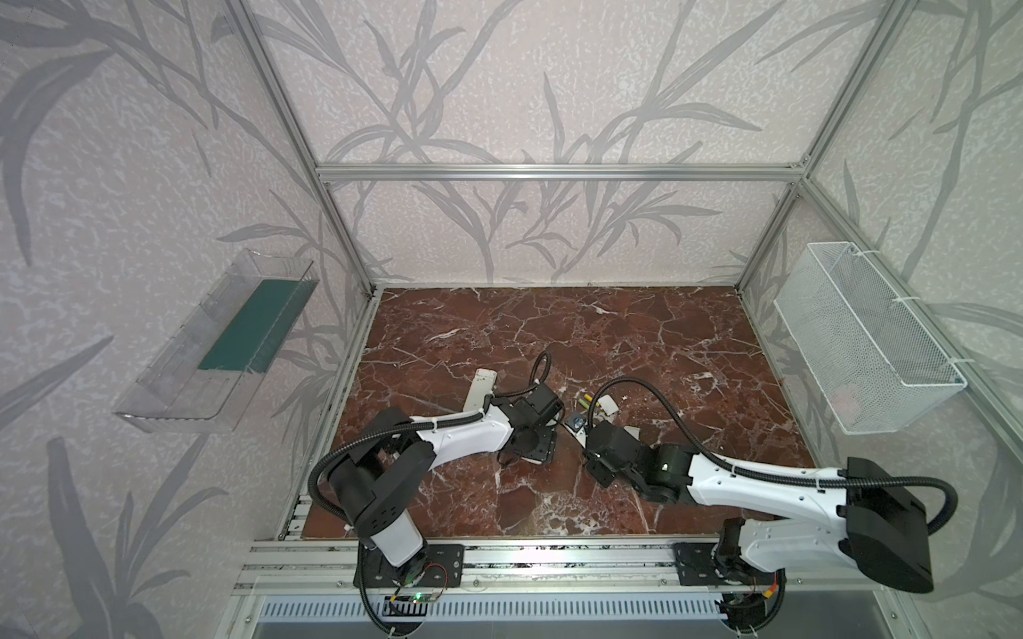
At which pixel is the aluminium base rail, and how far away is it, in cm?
(269, 566), 76.9 cm
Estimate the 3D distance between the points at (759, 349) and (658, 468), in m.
0.690
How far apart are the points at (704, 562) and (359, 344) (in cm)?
99.8
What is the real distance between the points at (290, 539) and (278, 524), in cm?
6.6
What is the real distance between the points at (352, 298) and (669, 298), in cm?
98.5
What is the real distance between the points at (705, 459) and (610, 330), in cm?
60.6
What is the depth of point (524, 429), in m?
0.657
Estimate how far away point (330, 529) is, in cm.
80.5
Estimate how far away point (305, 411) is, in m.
0.965
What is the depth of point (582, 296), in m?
1.224
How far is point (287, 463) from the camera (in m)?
0.900
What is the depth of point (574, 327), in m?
1.143
